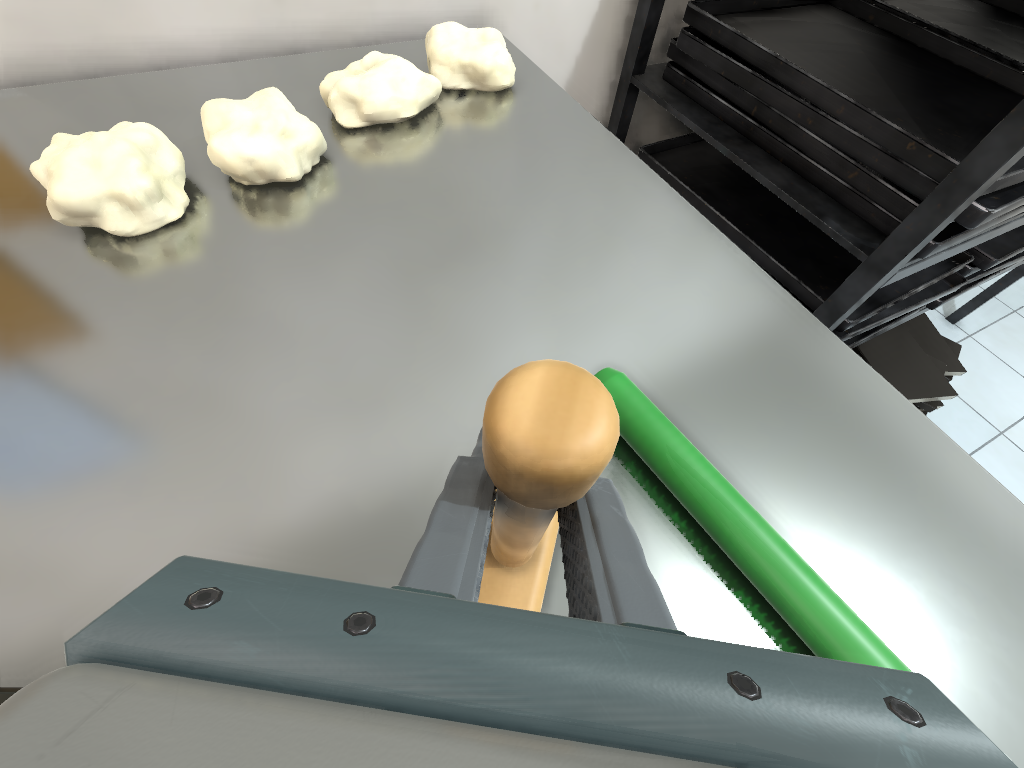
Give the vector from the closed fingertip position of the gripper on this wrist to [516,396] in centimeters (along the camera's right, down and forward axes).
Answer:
(-0.8, -3.0, -9.4)

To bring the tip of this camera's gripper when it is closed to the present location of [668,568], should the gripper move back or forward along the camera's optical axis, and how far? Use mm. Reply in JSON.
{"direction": "forward", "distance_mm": 76}

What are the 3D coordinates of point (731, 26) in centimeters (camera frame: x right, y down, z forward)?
(41.8, -68.0, 81.2)

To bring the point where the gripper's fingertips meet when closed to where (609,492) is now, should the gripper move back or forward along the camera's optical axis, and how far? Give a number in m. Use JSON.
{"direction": "back", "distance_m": 0.059}

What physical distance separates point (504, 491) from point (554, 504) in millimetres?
15

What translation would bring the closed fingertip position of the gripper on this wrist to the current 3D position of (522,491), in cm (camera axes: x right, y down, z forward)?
(-0.6, -0.4, -8.9)

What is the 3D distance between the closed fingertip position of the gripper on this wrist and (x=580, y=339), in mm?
197

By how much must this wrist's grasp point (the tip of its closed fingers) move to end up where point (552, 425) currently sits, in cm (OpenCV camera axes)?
(0.1, -2.3, -9.8)

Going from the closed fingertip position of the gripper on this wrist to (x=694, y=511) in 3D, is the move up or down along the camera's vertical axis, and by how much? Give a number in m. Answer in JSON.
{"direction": "down", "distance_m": 0.052}

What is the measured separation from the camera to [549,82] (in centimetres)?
64.6

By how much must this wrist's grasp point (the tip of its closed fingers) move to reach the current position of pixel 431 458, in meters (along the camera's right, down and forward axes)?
(-0.068, 0.021, 0.106)

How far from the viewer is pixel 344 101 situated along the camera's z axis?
0.52m

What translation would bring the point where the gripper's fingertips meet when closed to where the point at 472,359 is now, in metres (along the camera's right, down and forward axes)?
(-0.042, -0.054, 0.156)

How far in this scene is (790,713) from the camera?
60mm

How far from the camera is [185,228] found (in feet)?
1.39

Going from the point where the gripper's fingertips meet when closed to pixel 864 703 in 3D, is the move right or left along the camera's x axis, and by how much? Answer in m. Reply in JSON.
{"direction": "right", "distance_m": 0.044}

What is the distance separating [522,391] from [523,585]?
16.8 centimetres

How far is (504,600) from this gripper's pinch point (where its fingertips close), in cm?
9.1

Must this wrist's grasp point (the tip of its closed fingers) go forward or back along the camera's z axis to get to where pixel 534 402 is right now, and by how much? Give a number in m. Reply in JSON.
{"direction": "back", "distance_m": 0.095}
